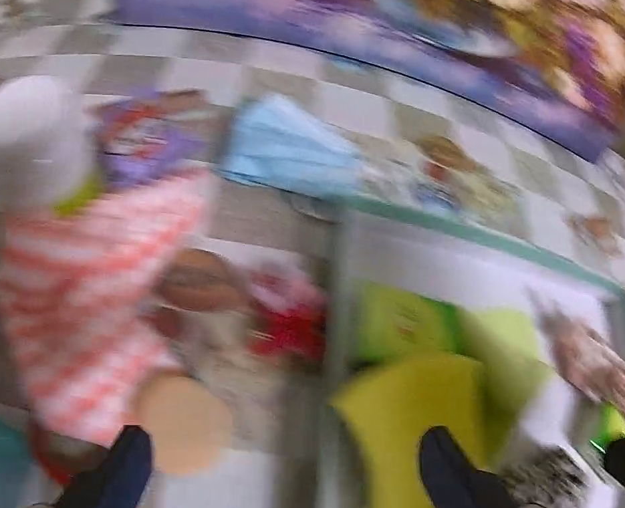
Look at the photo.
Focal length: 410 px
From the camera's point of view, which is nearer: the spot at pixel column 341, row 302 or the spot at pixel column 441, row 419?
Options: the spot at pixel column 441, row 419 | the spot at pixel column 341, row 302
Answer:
the spot at pixel column 441, row 419
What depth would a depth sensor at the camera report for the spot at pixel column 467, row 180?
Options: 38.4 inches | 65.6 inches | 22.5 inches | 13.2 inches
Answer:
13.2 inches
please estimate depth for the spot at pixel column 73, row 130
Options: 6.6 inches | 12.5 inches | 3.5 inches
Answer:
6.6 inches
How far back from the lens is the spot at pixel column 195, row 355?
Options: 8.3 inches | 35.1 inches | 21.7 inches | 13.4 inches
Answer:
8.3 inches
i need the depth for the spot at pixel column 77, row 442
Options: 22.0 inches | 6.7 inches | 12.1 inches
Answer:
6.7 inches
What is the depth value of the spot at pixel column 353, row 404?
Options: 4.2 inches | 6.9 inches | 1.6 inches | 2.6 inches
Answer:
6.9 inches
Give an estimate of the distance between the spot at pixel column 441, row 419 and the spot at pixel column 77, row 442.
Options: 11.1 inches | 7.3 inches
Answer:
7.3 inches
